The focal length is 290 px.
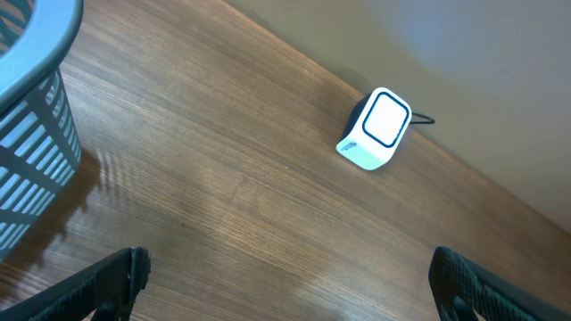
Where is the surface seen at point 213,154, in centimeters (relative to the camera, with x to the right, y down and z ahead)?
(-11.1, -1.0, 44.5)

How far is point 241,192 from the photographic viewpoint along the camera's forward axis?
445 mm

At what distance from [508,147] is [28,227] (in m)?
0.794

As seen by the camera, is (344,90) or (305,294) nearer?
(305,294)

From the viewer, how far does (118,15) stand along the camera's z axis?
44.8 centimetres

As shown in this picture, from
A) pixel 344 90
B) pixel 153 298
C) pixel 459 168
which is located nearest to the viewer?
pixel 153 298

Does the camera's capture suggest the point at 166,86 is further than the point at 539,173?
No

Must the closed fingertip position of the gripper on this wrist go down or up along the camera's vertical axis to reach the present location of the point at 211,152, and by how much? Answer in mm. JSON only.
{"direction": "up", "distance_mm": 46}

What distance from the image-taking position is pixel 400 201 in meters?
0.564

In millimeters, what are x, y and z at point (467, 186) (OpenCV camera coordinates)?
(412, 58, 653)

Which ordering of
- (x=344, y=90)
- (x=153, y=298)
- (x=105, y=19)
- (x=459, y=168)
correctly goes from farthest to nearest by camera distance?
(x=459, y=168) → (x=344, y=90) → (x=105, y=19) → (x=153, y=298)

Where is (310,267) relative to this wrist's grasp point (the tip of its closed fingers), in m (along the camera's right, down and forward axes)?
(0.039, 0.134, 0.359)

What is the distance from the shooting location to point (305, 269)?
0.450 m

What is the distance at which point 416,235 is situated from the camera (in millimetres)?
555

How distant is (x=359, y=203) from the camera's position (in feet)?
1.718

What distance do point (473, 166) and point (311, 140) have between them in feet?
1.417

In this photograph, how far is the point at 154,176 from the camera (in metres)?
0.403

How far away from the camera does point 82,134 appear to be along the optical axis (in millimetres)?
383

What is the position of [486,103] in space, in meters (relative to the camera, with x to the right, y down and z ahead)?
(0.368, -0.105, 0.525)

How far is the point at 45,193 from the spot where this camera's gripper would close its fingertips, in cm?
30.1

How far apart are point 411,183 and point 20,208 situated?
59.5 centimetres

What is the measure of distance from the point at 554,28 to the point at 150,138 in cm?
57.7

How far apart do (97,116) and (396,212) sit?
0.522 metres

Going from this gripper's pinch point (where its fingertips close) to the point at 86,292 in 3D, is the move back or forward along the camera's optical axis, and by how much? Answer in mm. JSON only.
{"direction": "back", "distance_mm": 25}

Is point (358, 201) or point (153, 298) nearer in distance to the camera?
point (153, 298)

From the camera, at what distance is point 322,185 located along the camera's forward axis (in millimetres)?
505

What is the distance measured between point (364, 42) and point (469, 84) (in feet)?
0.654
